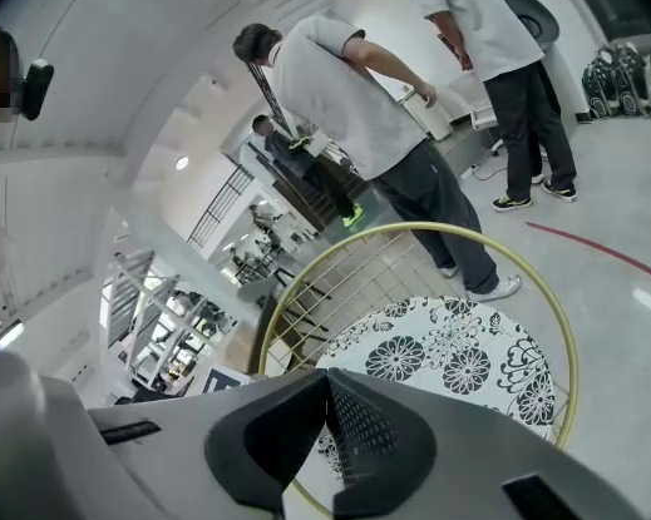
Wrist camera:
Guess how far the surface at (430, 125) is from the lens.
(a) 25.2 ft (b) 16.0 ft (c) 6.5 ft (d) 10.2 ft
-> c
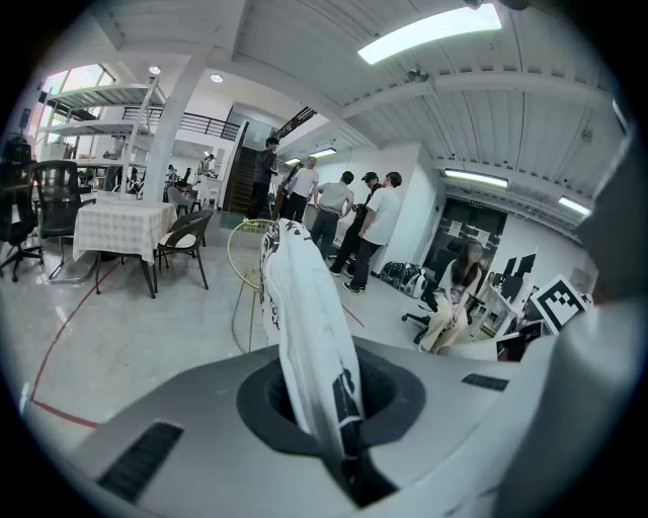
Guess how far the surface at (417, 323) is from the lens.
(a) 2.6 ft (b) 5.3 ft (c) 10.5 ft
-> b
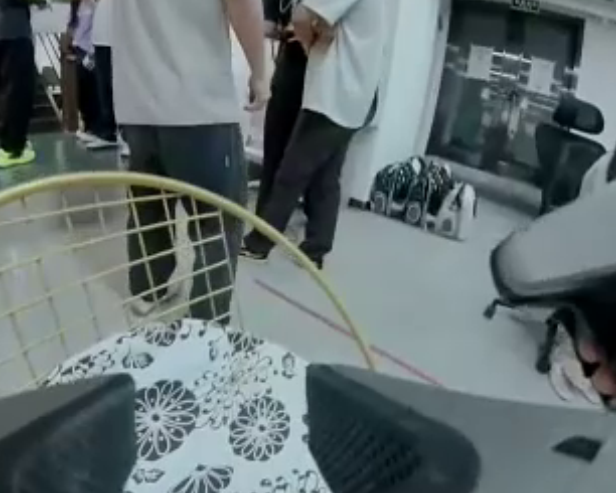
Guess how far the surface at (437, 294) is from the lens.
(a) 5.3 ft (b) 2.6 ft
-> a
